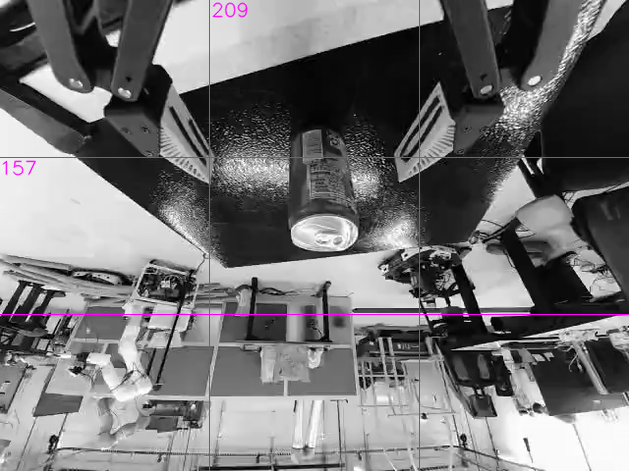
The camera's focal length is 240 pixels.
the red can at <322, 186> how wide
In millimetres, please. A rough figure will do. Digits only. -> 55
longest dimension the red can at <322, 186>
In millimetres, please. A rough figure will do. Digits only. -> 113
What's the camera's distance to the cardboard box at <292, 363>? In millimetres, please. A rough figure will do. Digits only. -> 2200
